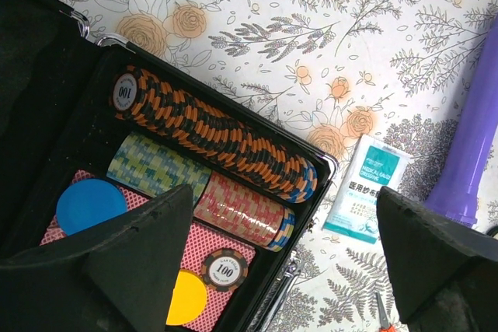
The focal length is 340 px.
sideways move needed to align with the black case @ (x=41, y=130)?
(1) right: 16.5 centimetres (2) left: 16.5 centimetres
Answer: 2
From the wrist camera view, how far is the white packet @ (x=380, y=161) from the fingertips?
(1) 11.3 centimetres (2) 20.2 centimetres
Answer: 2
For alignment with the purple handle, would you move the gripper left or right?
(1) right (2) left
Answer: 1
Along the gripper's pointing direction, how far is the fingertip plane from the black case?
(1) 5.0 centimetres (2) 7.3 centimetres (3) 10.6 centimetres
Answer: 2
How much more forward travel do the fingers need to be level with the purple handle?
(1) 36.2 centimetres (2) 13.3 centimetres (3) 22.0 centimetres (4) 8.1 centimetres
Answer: 4
